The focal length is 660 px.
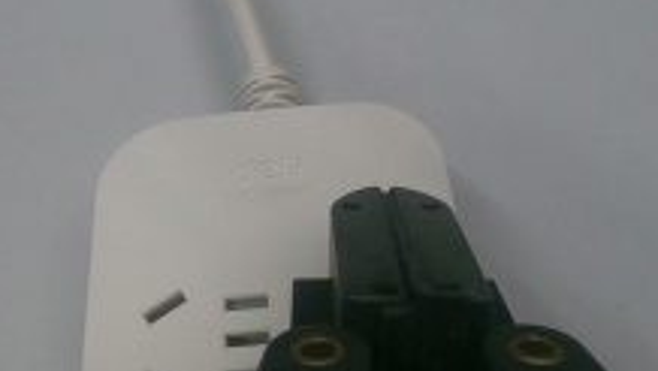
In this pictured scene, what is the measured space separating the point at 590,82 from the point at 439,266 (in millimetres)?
111

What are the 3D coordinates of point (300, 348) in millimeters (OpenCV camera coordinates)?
(-3, 18, 72)

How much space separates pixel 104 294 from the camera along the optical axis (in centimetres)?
11.2

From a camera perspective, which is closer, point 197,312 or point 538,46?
point 197,312

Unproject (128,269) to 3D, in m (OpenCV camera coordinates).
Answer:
(-0.035, 0.015, 0.114)

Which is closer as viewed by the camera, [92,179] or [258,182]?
[258,182]

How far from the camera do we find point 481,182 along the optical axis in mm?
156

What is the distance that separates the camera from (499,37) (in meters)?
0.175

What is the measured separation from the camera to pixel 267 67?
5.71 inches

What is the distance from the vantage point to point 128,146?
126 mm

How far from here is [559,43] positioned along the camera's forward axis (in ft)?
0.570

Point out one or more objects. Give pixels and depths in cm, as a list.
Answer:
- sockets (203, 342): 10.8 cm
- power strip (194, 294): 11.1 cm

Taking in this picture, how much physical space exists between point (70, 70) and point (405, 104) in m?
0.089

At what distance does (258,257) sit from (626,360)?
0.081 m

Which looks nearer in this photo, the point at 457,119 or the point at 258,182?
the point at 258,182

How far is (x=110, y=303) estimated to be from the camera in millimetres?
111

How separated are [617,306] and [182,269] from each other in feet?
0.305

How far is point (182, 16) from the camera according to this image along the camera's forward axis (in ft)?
0.593
